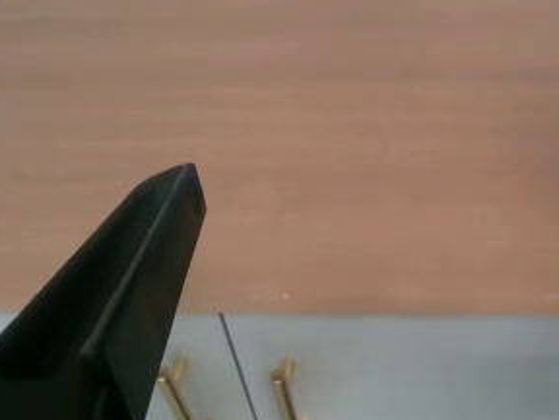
How far into the scene is the spot at [94, 98], counting from the camera?
(A) 36.2 centimetres
(B) 58.3 centimetres
(C) 94.0 centimetres
(B) 58.3 centimetres
Who is nearer to the camera, the spot at [268, 105] or the spot at [420, 389]?
(A) the spot at [420, 389]
(B) the spot at [268, 105]
(A) the spot at [420, 389]
Could you estimate how far the spot at [303, 362] is from the camera?
(A) 44.3 centimetres
(B) 63.3 centimetres
(A) 44.3 centimetres
Of the spot at [358, 298] and the spot at [72, 203], which sits deeper in the scene?
(A) the spot at [72, 203]
(B) the spot at [358, 298]
(A) the spot at [72, 203]
For this image, determine the depth of the spot at [462, 113].
(A) 50.3 centimetres
(B) 33.0 centimetres
(A) 50.3 centimetres
Measure the spot at [420, 389] to the spot at [94, 98], straight line.
(A) 18.2 centimetres
(B) 37.0 centimetres
(B) 37.0 centimetres
